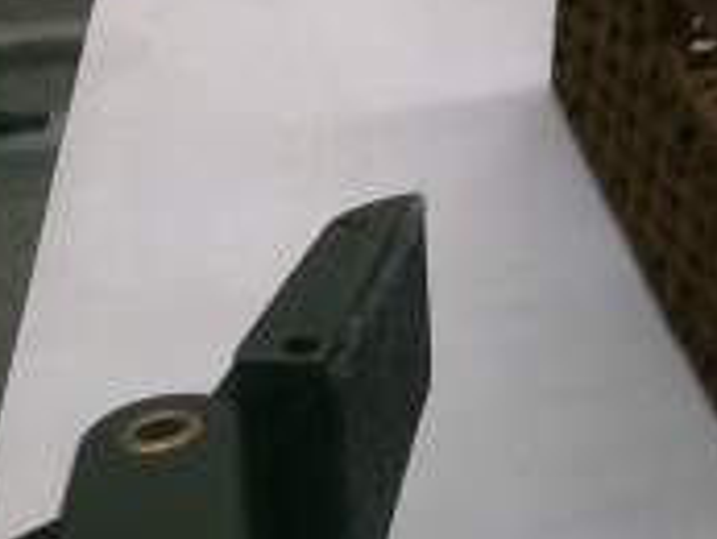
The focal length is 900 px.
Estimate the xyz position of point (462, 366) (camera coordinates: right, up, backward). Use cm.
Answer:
(3.1, -2.9, -26.7)

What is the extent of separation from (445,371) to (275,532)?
0.192 metres

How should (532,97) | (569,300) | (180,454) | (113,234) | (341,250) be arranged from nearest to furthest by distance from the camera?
(180,454) → (341,250) → (569,300) → (113,234) → (532,97)

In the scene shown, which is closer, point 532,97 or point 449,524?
point 449,524

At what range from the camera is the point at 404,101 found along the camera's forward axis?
0.355 m

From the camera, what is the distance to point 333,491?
2.95 inches

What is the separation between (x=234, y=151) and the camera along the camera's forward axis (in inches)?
13.42

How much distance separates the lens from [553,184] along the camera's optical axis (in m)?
0.314

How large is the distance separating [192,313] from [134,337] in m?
0.017

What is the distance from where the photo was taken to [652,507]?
0.751 feet

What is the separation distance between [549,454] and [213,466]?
19.1cm

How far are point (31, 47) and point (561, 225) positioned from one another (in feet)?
4.561

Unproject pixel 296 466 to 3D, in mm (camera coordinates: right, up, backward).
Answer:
(-4, -15, -75)

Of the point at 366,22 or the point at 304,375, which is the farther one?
the point at 366,22

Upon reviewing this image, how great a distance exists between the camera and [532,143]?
0.331 metres

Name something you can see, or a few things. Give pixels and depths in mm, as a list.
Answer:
- worktop (304,64): 375 mm

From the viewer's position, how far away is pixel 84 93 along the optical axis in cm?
37.0

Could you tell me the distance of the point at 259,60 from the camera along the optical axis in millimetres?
380
